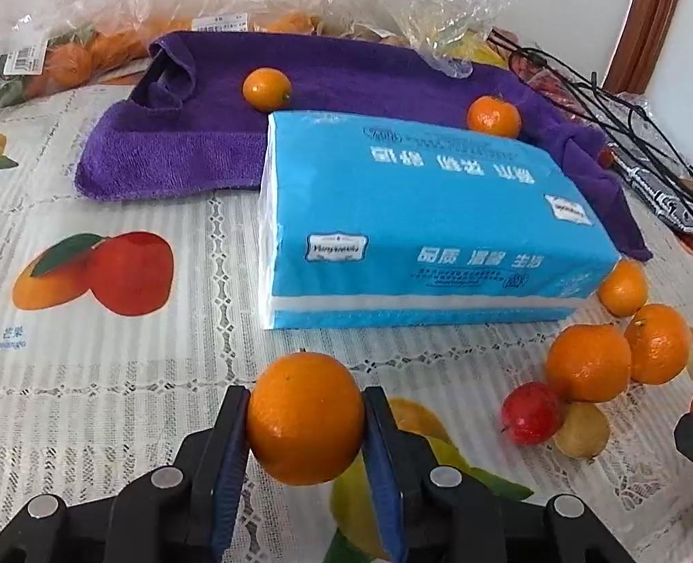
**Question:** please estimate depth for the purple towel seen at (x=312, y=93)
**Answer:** 317 millimeters

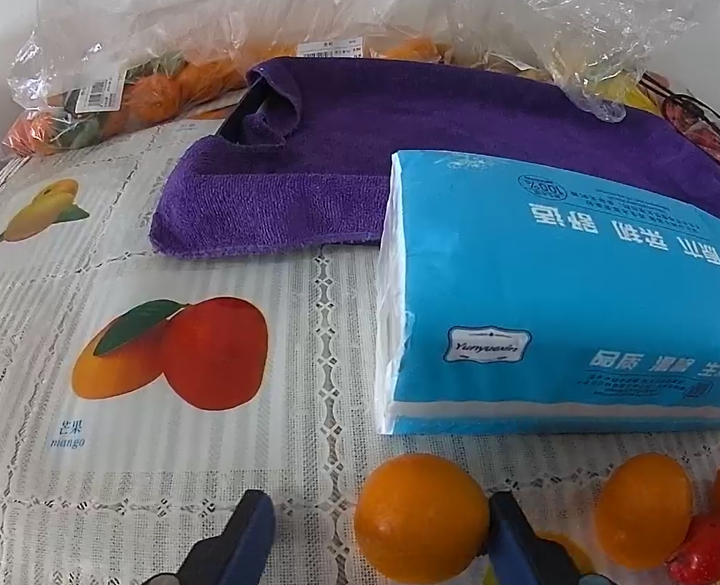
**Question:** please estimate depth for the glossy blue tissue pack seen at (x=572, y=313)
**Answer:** 96 millimeters

